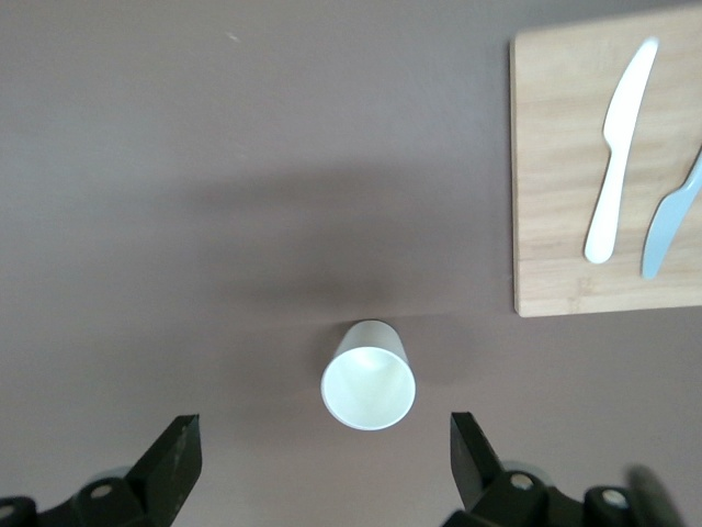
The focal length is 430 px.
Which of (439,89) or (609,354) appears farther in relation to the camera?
(609,354)

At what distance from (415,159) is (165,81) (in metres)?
0.228

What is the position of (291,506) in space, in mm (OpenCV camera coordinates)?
(-71, 276, 482)

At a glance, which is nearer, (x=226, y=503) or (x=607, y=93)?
(x=607, y=93)

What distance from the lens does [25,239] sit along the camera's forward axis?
16.43 inches

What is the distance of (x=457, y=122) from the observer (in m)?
0.357

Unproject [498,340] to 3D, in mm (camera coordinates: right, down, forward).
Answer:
(140, 73, 408)

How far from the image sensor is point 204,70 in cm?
36.2

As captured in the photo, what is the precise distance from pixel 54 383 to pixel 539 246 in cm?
52.1

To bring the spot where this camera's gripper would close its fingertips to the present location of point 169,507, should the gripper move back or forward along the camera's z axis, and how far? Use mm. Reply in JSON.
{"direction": "back", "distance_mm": 40}

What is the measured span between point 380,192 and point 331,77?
105 mm

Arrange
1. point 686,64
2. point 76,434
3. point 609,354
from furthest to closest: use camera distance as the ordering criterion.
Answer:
point 76,434 > point 609,354 > point 686,64

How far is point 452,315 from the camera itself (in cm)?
40.5

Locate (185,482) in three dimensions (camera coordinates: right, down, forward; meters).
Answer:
(-0.054, 0.070, 0.136)

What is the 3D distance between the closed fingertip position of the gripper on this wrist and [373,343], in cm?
19.0

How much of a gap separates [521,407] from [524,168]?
0.237 m

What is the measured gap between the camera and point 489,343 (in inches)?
16.13

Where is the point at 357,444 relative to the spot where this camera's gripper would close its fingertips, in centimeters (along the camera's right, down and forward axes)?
(1.4, 13.2, 28.9)

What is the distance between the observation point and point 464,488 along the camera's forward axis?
0.129 m

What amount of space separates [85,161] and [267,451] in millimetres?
346

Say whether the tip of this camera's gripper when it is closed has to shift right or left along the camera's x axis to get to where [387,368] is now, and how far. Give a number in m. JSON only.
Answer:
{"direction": "right", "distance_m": 0.044}

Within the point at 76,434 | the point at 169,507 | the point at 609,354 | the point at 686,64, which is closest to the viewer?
the point at 169,507

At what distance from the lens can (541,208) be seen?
0.362m

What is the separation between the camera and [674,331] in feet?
1.285

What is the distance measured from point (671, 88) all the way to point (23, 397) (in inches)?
27.39

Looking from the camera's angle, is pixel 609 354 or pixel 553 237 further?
pixel 609 354

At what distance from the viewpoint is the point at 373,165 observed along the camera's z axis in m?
0.373
